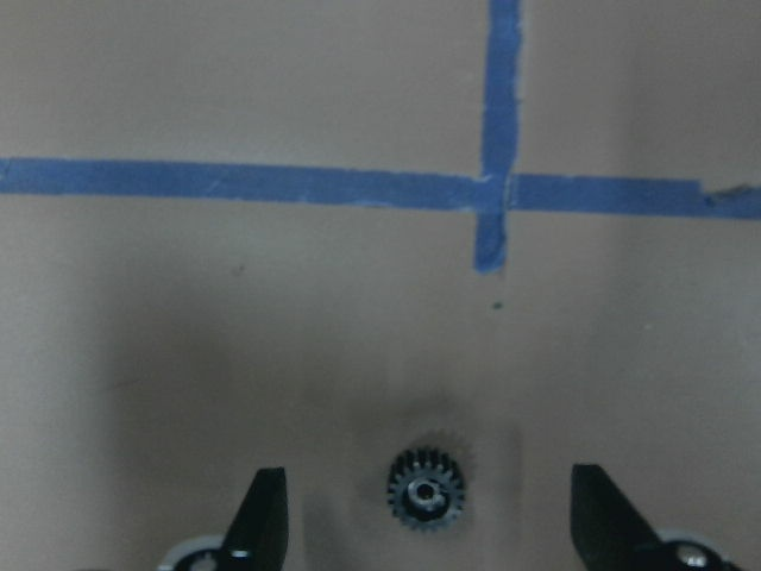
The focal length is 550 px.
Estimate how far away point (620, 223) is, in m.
0.151
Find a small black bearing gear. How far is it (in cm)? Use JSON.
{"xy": [426, 484], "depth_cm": 15.9}
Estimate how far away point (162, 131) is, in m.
0.152
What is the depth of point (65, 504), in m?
0.169
